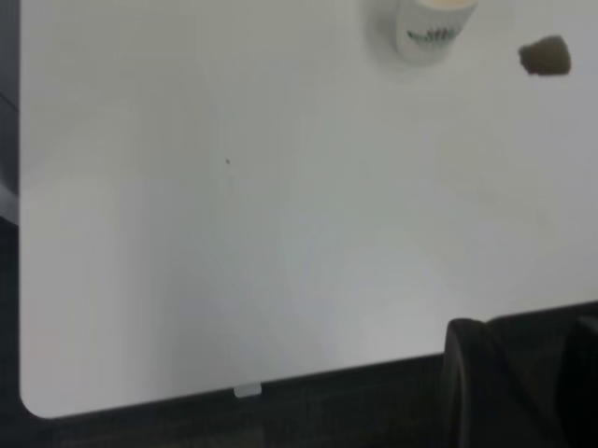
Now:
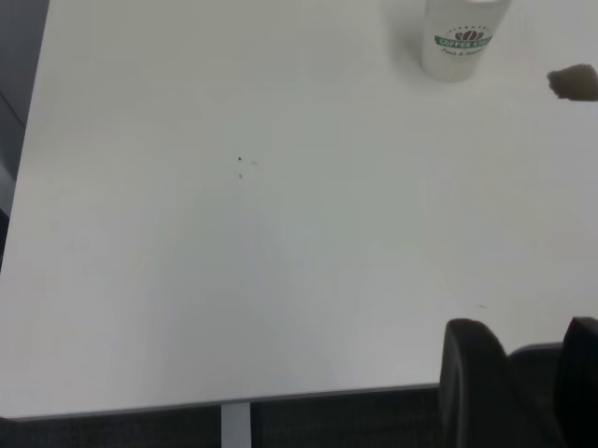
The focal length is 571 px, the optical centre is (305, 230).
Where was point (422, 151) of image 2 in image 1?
[401, 143]
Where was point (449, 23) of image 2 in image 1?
[420, 21]
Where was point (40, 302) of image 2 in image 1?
[67, 321]
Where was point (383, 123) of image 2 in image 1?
[362, 116]
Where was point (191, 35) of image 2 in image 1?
[165, 33]
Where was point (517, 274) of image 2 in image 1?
[490, 259]
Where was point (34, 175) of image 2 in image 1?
[37, 197]
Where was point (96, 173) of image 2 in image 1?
[96, 191]
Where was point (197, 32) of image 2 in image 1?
[172, 29]
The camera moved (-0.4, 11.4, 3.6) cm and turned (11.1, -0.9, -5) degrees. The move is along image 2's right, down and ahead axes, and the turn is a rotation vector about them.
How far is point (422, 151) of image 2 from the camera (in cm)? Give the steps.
In image 1: (401, 143)
Lens distortion: small
Without the rotation = (401, 143) rotated by (-11.1, 0.9, 5) degrees = (412, 263)
Shift in y = 263 - 151 = 112 px
Pixels from centre = 263 - 230 = 33 px
Depth = (focal length · move down - pixels from centre · move ahead) / shift = (571 · 11.4 - 33 · 3.6) / 112 = (6509.4 - 118.8) / 112 = 6390.6 / 112 = 57.1 cm
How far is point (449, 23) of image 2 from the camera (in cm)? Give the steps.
In image 1: (420, 21)
Lens distortion: small
Without the rotation = (420, 21) rotated by (-11.1, 0.9, 5) degrees = (436, 149)
Shift in y = 149 - 23 = 126 px
Pixels from centre = 149 - 230 = -81 px
Depth = (focal length · move down - pixels from centre · move ahead) / shift = (571 · 11.4 - (-81) · 3.6) / 126 = (6509.4 - (-291.6)) / 126 = 6801 / 126 = 54.0 cm
